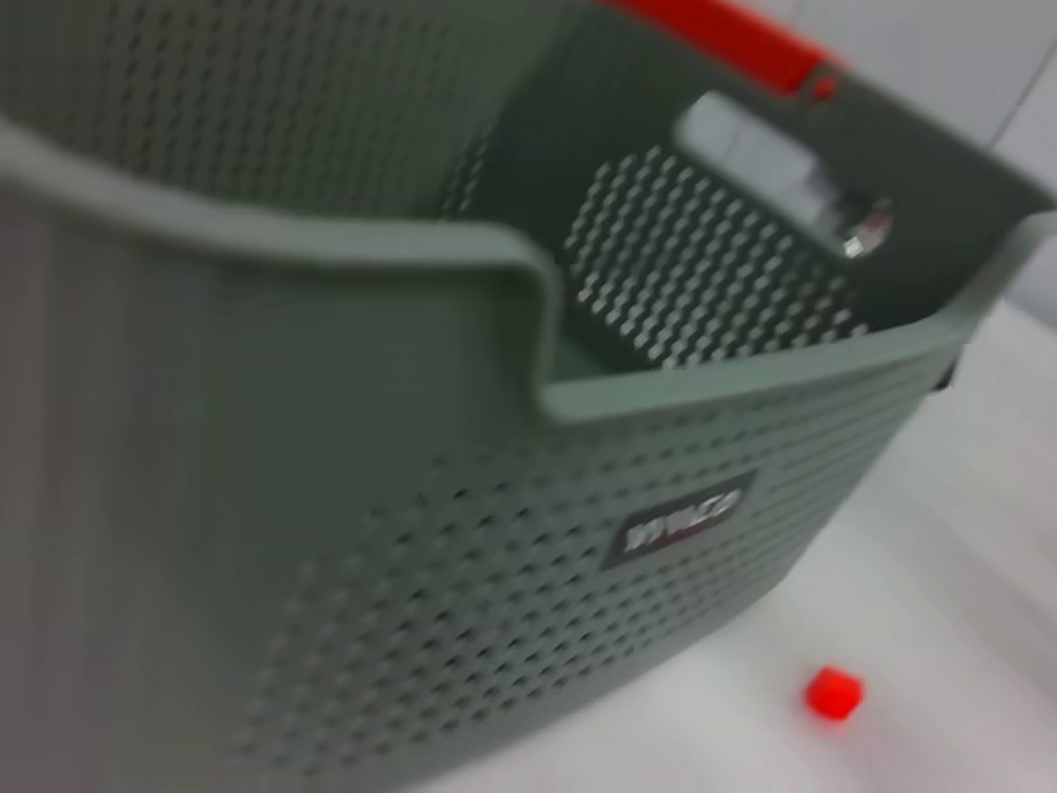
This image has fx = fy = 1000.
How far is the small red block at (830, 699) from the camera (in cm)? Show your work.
Real span ≈ 2.1 cm
Endpoints: (820, 721), (845, 671)
Apparent span = √((845 - 820)² + (721 - 671)²) = 56 px
Depth = focal length · real span / apparent span = 1000 · 2.1 / 56 = 37.5 cm
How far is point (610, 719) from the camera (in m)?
0.342
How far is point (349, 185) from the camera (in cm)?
45.6
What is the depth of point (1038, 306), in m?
0.930
